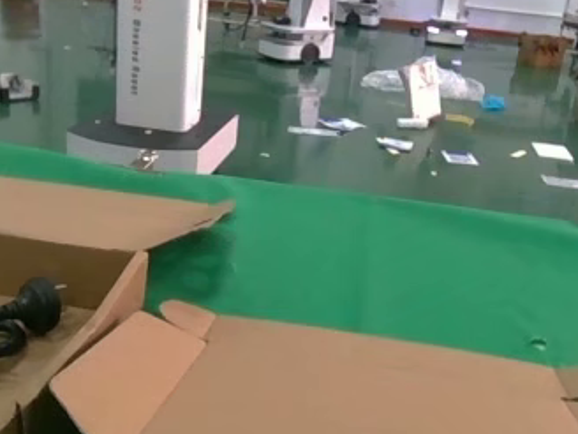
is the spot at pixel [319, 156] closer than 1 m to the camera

No.

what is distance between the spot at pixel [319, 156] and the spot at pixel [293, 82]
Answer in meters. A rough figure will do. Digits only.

1.5

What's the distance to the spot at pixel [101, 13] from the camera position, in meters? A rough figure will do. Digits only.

6.3

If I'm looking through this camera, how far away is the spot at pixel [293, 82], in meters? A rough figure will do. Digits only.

4.7

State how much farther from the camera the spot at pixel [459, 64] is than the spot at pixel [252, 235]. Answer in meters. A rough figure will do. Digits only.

5.1

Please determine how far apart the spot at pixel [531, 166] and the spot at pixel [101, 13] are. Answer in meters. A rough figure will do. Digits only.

4.4

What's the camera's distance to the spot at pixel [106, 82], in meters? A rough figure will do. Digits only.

4.3

